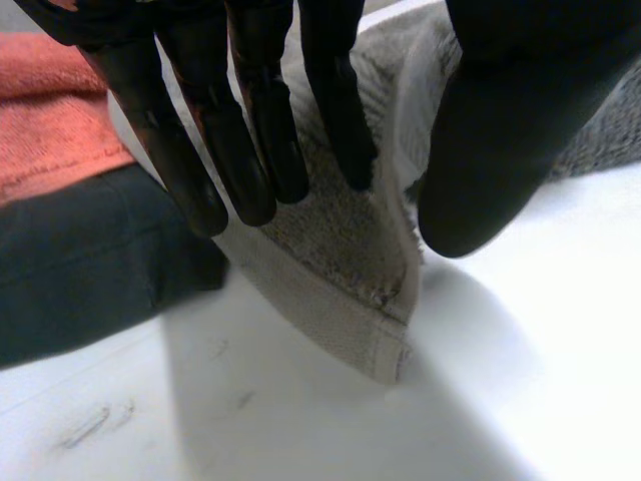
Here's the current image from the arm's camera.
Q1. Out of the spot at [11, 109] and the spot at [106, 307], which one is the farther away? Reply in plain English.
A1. The more distant is the spot at [11, 109].

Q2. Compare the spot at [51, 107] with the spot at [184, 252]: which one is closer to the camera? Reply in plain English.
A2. Pretty sure it's the spot at [184, 252].

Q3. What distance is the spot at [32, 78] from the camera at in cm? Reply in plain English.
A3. Maybe 21.2 cm.

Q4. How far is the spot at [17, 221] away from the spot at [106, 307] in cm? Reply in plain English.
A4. Straight line: 5.0 cm.

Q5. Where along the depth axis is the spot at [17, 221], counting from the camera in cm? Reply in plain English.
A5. Depth: 16.0 cm.

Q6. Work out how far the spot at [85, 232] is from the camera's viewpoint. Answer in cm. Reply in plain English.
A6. The depth is 16.2 cm.

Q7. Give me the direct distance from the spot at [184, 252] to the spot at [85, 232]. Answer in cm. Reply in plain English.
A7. Approximately 4.0 cm.

